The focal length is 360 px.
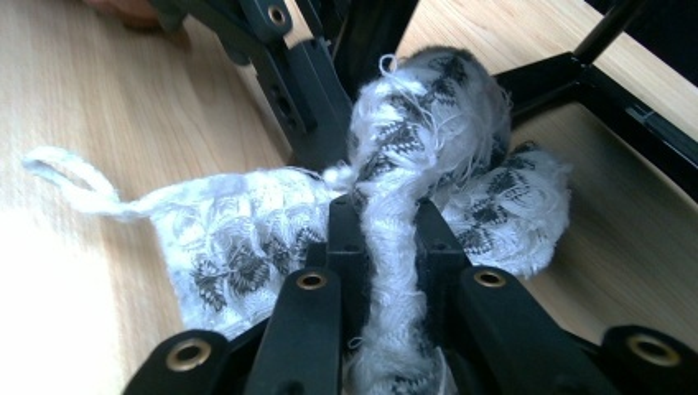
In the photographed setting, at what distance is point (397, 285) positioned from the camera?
0.077 meters

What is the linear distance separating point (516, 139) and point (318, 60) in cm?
14.4

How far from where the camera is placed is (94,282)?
9.6 cm

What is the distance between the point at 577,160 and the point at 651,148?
0.207 feet

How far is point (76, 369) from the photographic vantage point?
84 mm

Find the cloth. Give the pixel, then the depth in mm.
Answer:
[394, 190], 83 mm

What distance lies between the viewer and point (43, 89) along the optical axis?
12.6 centimetres

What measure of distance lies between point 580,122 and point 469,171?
188 millimetres

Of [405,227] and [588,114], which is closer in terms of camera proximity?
[405,227]

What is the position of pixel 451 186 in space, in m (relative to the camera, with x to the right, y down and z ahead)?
(0.029, -0.003, 0.099)

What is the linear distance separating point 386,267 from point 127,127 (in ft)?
0.354

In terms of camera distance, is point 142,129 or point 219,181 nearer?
point 219,181

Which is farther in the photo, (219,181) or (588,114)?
(588,114)

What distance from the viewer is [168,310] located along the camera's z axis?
0.089 m

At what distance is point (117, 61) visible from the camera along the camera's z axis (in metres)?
0.144

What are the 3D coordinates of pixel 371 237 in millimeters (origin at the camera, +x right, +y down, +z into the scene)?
(5, 9, 81)

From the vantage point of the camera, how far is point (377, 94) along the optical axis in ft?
0.275

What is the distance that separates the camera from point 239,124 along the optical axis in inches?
5.69
